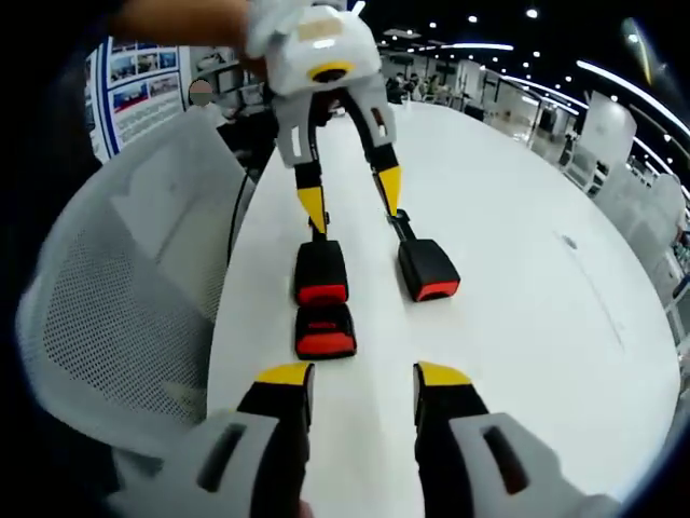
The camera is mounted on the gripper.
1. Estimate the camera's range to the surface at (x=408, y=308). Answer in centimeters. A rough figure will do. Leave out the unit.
22
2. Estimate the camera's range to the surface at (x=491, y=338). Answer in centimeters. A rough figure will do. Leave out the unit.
19
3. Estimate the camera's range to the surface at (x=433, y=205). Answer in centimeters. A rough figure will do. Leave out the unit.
34
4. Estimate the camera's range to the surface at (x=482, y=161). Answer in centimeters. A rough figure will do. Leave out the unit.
53
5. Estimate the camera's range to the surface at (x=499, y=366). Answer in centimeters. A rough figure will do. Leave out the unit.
17
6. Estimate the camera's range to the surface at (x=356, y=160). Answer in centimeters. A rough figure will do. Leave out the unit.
45
